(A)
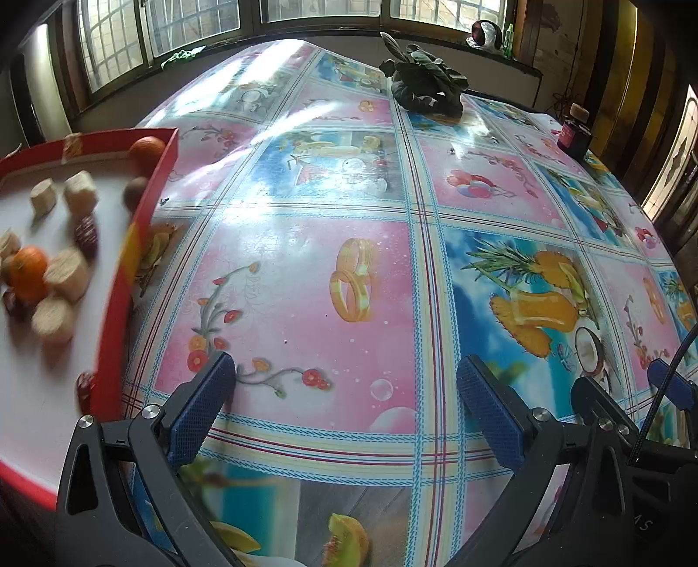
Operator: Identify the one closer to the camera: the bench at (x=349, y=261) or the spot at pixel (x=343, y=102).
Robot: the bench at (x=349, y=261)
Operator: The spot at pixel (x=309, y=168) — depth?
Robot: 205 millimeters
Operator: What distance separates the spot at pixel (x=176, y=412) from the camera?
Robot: 65 millimeters
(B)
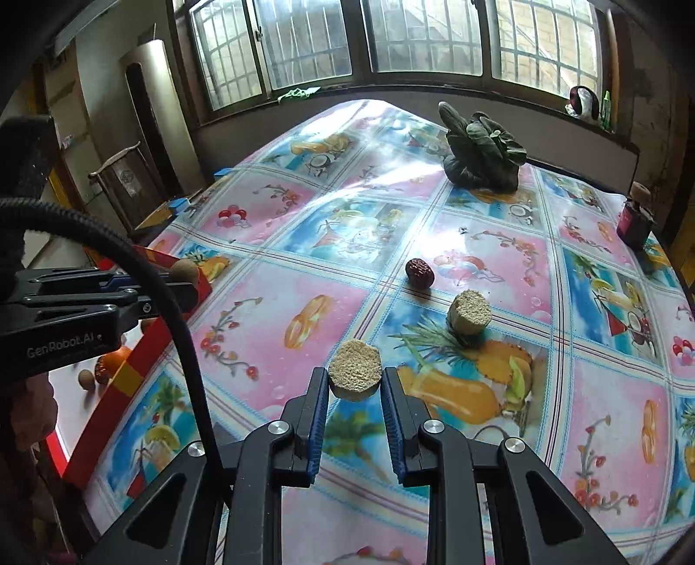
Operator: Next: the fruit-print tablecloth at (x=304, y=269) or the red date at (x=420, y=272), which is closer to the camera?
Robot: the red date
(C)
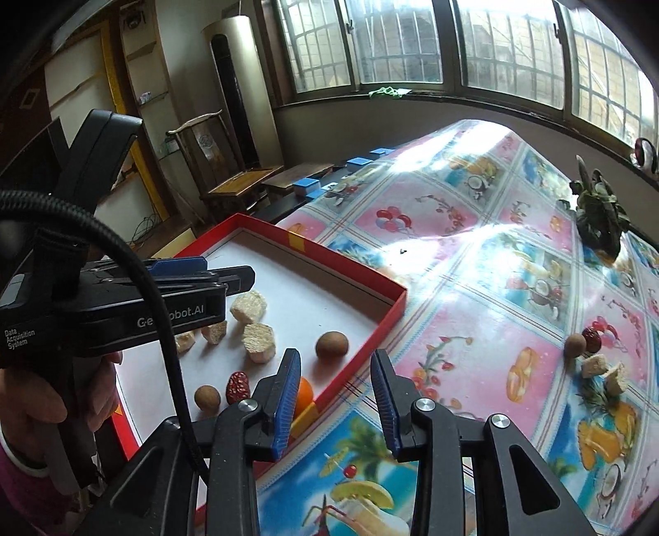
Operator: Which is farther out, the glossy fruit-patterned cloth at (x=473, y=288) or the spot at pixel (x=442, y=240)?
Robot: the spot at pixel (x=442, y=240)
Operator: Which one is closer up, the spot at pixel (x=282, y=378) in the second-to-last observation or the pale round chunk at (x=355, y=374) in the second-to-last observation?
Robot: the pale round chunk at (x=355, y=374) in the second-to-last observation
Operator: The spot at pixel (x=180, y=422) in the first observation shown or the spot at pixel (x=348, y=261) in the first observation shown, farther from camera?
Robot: the spot at pixel (x=348, y=261) in the first observation shown
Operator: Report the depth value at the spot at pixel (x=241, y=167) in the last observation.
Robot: 1603 millimeters
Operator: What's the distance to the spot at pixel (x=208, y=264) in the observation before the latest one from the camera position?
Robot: 283 millimeters
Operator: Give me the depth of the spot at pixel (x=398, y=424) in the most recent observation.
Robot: 72 millimeters
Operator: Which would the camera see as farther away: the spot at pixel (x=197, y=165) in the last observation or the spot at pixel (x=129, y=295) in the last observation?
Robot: the spot at pixel (x=197, y=165) in the last observation
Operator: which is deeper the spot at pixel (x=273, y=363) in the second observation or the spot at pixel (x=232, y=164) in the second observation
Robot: the spot at pixel (x=232, y=164) in the second observation
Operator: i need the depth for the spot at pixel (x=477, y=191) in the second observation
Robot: 319 millimeters
